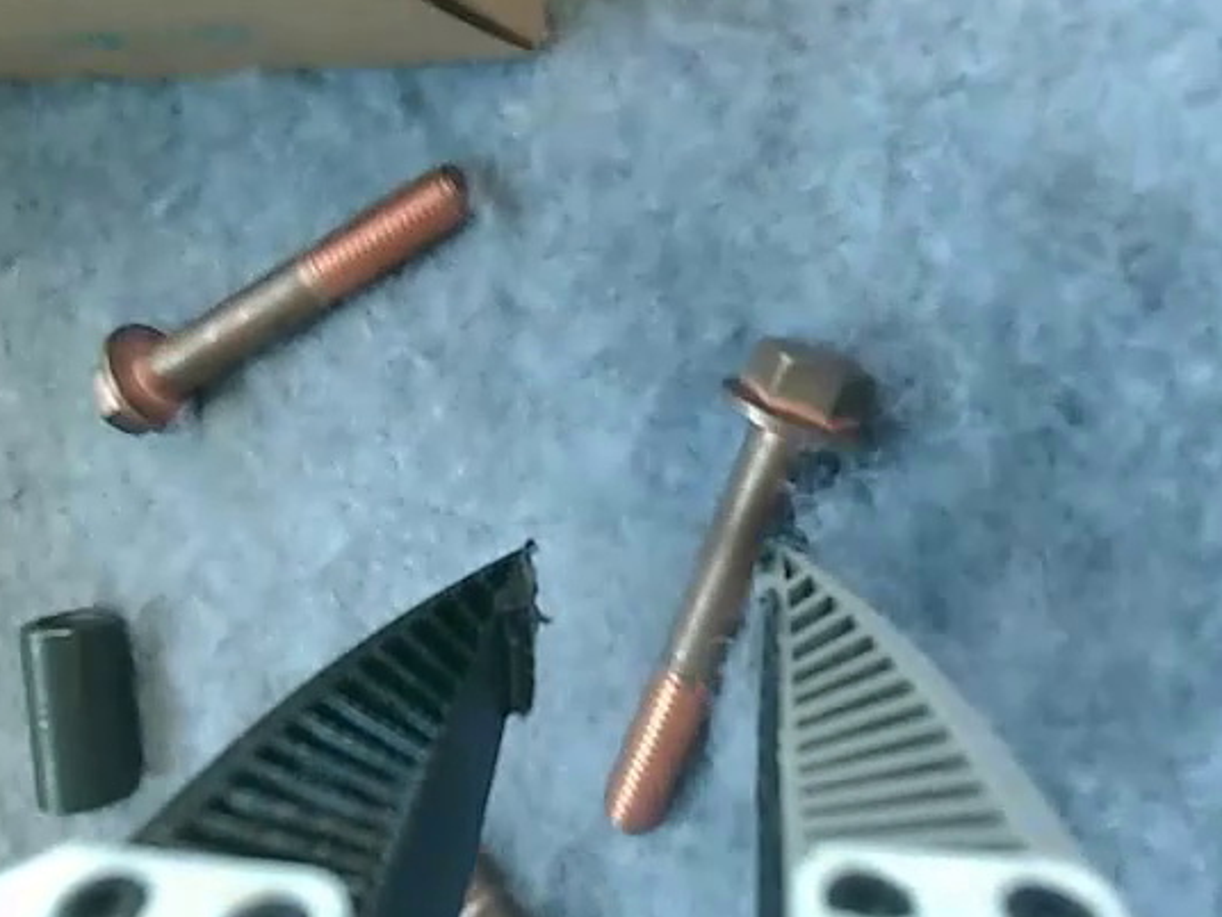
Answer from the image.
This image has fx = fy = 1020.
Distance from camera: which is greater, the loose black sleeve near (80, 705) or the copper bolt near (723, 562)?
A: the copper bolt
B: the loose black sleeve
B
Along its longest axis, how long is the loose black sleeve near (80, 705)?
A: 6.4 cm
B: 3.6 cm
B
